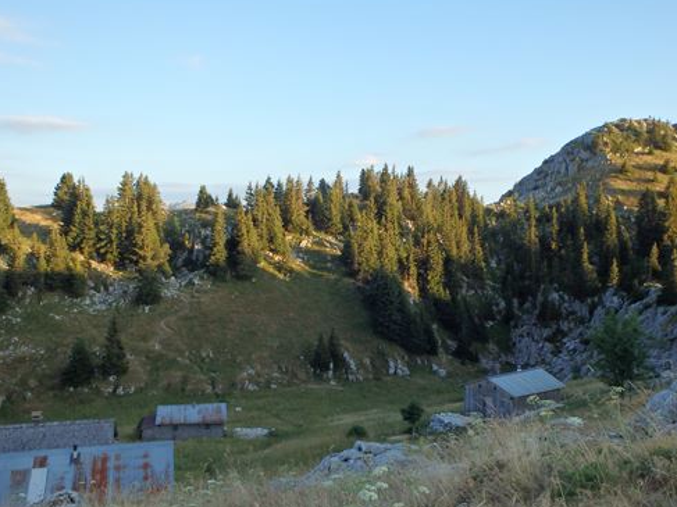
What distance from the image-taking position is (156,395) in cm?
6202

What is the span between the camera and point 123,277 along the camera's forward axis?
7894 centimetres

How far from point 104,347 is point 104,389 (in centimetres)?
479

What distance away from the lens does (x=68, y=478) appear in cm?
2866

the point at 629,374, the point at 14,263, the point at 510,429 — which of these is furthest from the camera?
the point at 14,263

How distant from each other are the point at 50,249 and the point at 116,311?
39.1 feet

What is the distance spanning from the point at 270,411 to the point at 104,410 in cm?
1709

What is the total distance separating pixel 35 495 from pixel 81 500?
20.6 metres

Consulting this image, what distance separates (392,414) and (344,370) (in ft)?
65.5

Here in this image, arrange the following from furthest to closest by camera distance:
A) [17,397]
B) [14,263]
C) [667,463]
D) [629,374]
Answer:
[14,263] > [17,397] > [629,374] > [667,463]

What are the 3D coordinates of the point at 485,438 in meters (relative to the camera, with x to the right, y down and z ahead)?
(2.33, 2.93, 8.79)

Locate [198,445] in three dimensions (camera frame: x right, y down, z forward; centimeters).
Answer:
(-1195, 1633, 4725)

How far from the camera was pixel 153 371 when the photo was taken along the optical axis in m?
65.2

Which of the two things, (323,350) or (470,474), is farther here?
(323,350)

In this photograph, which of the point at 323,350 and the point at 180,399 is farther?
the point at 323,350

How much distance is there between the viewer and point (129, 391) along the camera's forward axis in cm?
6180

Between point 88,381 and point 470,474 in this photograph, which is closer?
point 470,474

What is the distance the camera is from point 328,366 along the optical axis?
73.6 m

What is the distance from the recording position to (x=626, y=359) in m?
33.4

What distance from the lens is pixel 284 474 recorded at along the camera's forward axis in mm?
14112

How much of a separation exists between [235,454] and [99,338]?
30.7 metres

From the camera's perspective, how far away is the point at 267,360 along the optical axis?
72718mm

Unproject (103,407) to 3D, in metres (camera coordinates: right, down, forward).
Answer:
(-24.61, 16.18, 58.16)
